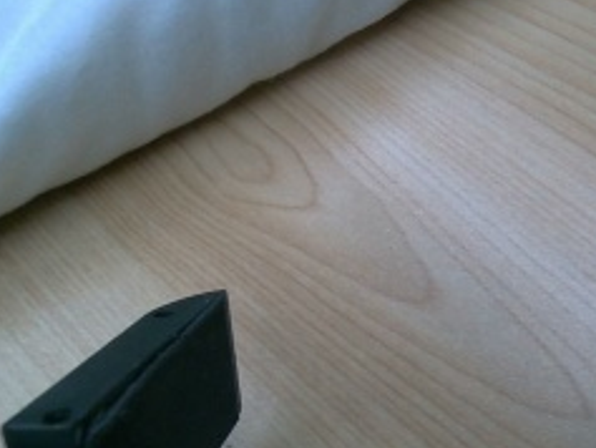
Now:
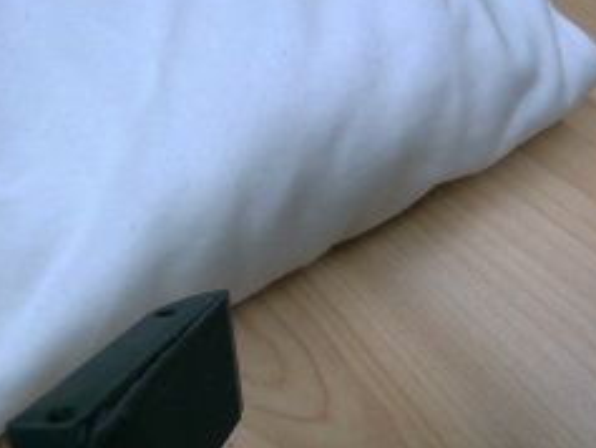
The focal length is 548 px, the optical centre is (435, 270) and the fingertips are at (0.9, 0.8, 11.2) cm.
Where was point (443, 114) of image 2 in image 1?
out of view
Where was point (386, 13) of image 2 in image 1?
out of view
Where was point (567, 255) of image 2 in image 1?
[559, 54]
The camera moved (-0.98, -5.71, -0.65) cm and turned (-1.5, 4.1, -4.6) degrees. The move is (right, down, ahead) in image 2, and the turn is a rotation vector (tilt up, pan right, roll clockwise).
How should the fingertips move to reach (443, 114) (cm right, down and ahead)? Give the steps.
In image 1: out of view, so can't triangulate
Estimated depth: about 13.1 cm
Right of the camera = (x - centre x) * depth / focal length = (443 - 435) * 13.1 / 548 = 0.2 cm
Down from the camera = (y - centre y) * depth / focal length = (114 - 270) * 13.1 / 548 = -3.7 cm
From the fingertips = (right, down, depth) - fingertips = (0.2, -3.7, 13.1) - (0.9, 0.8, 11.2) = (-0.7, -4.5, 1.9) cm
Is that point where the fingertips would close? no
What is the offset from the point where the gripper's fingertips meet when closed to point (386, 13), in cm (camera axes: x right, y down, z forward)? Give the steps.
In image 1: out of view, so can't triangulate
Estimated depth: about 12.5 cm
Right of the camera = (x - centre x) * depth / focal length = (386 - 435) * 12.5 / 548 = -1.1 cm
Down from the camera = (y - centre y) * depth / focal length = (13 - 270) * 12.5 / 548 = -5.9 cm
From the fingertips = (right, down, depth) - fingertips = (-1.1, -5.9, 12.5) - (0.9, 0.8, 11.2) = (-2.0, -6.7, 1.3) cm
Is that point where the fingertips would close? no
